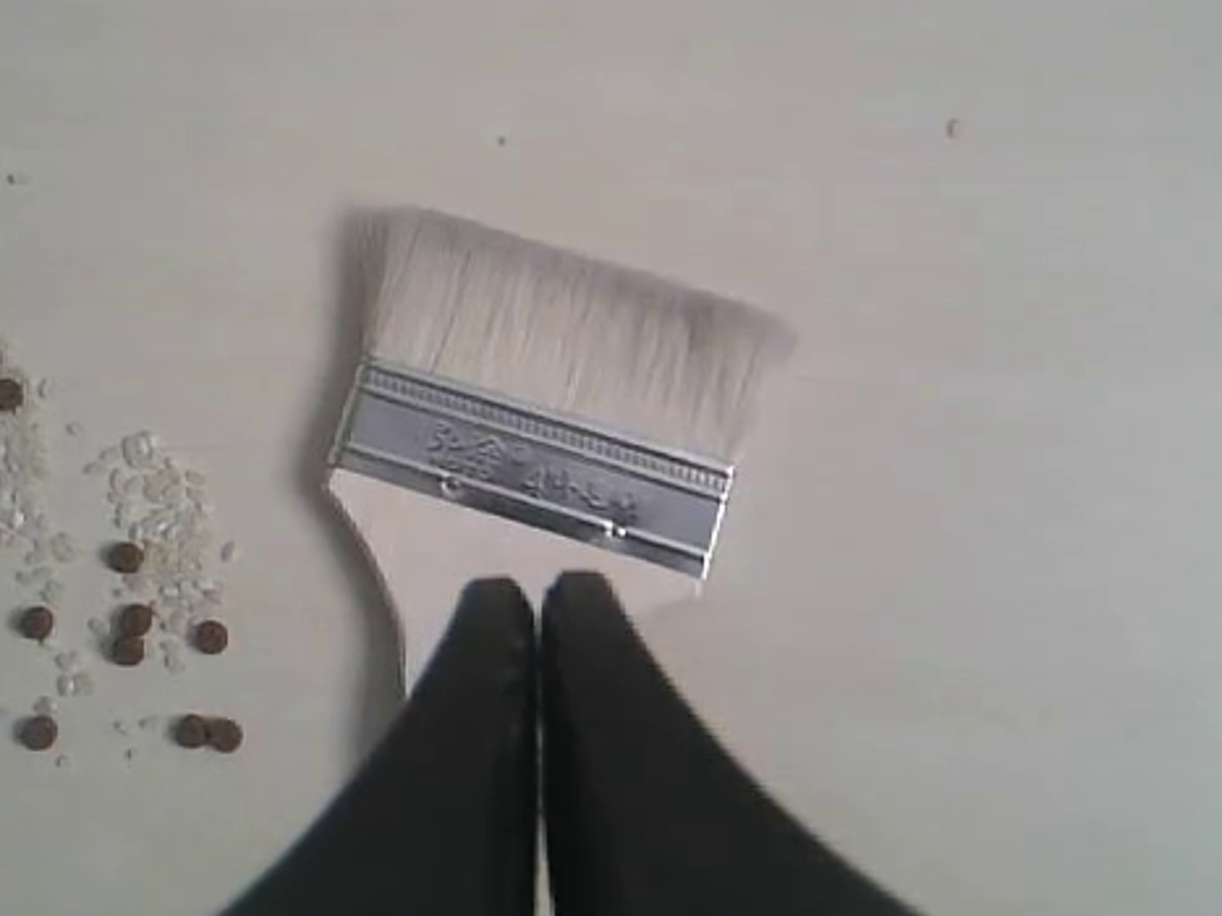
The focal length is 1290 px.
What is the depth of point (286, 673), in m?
0.315
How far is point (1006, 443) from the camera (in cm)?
32.1
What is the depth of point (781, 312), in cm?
32.5
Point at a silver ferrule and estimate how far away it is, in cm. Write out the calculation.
Pixel: (419, 430)
Edge pixels: (346, 408), (718, 523)
Size in the image = √((718 − 346)² + (523 − 408)²) = 389 px
Physical size ≈ 9.4 cm
Distance from the camera = focal length × physical size ÷ size in the image = 1290 × 9.4 ÷ 389 = 31.2 cm
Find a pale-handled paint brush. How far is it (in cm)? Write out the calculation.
Pixel: (548, 417)
Edge pixels: (344, 426), (715, 536)
Size in the image = √((715 − 344)² + (536 − 426)²) = 387 px
Physical size ≈ 9.3 cm
Distance from the camera = focal length × physical size ÷ size in the image = 1290 × 9.3 ÷ 387 = 31.0 cm
